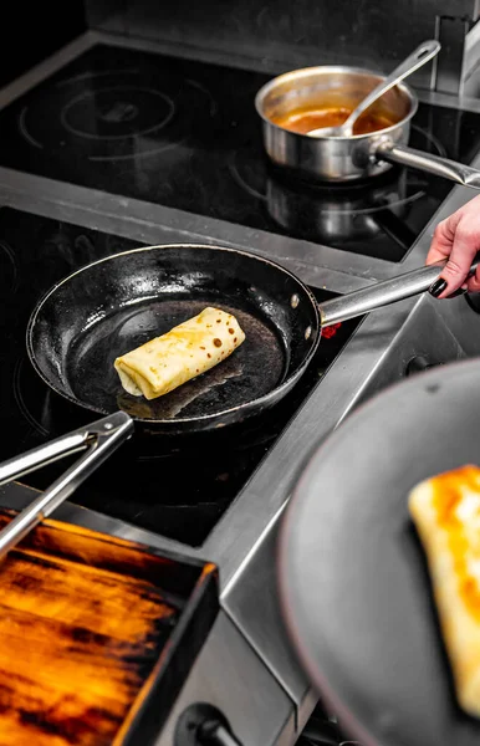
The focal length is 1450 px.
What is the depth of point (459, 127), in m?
1.674
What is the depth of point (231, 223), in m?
1.525
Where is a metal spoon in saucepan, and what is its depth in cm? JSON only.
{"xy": [382, 88], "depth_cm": 157.7}
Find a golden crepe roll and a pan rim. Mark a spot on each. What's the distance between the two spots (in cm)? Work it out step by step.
Golden crepe roll: pixel (179, 353), depth ≈ 127.3 cm
Pan rim: pixel (184, 419), depth ≈ 116.9 cm
Gap across the image ≈ 5.5 cm
Depth gap = 127.3 - 116.9 = 10.4 cm
Straight-line distance = √(gap across the image² + depth gap²) = √(5.5² + 10.4²) = 11.8 cm
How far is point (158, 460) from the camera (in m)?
1.226
